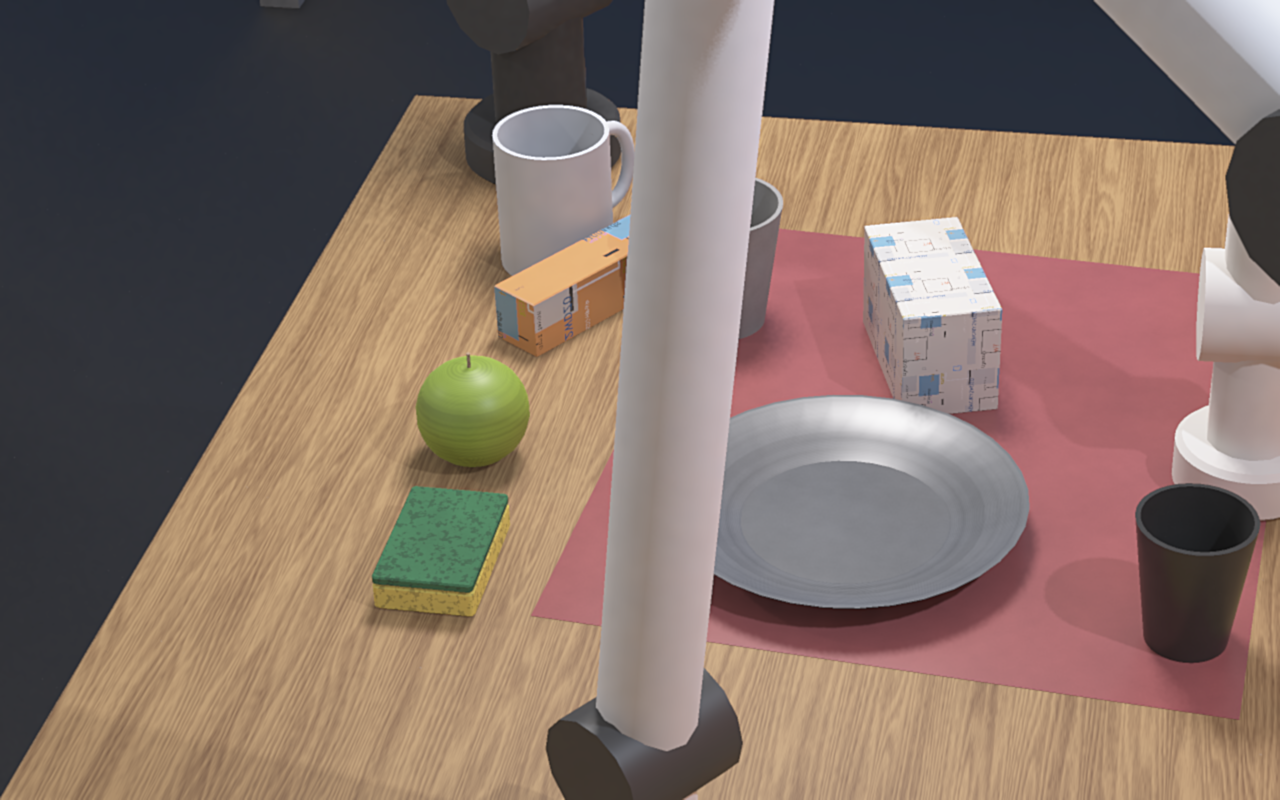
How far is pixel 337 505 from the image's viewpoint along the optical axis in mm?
1683

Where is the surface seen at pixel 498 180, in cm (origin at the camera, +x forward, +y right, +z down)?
(188.3, -10.1, -15.7)

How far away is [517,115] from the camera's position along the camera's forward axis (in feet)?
6.246

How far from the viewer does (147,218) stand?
3.640m

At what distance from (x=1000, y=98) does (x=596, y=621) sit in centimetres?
241.5

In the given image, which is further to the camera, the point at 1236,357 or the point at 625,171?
the point at 625,171

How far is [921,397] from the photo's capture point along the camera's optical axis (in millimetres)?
1734

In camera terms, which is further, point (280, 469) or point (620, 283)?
point (620, 283)

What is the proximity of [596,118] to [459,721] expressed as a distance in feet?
1.825

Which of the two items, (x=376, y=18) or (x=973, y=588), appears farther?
(x=376, y=18)

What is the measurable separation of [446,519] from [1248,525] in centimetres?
48.1

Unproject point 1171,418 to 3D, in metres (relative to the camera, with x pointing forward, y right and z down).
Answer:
(1.732, 0.349, 0.012)

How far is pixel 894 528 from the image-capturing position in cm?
163.4

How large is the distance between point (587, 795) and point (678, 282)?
32.2 centimetres

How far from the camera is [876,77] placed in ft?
12.874

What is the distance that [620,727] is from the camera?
1.284 metres

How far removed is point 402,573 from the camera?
1.579m
